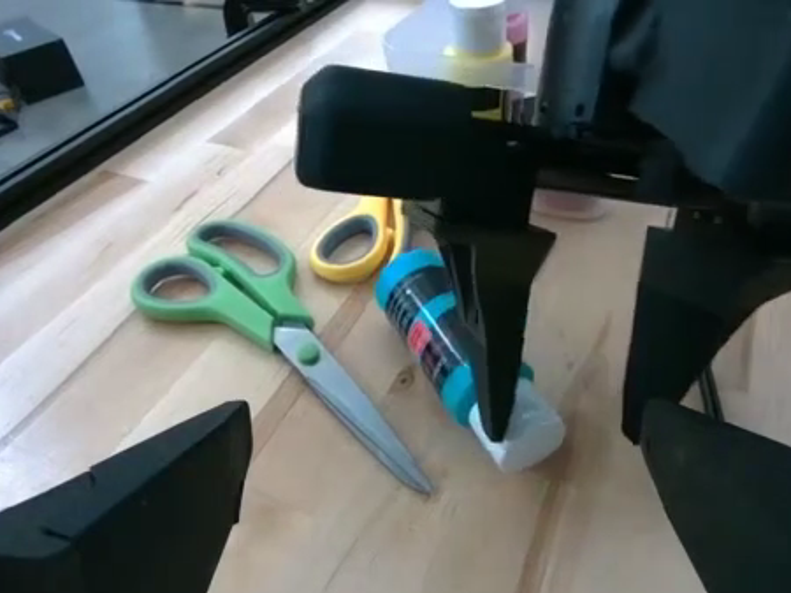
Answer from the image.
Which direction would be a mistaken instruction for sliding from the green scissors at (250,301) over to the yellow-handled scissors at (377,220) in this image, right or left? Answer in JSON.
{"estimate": "left"}

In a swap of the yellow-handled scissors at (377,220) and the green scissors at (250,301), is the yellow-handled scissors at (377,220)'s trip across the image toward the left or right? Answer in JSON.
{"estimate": "left"}

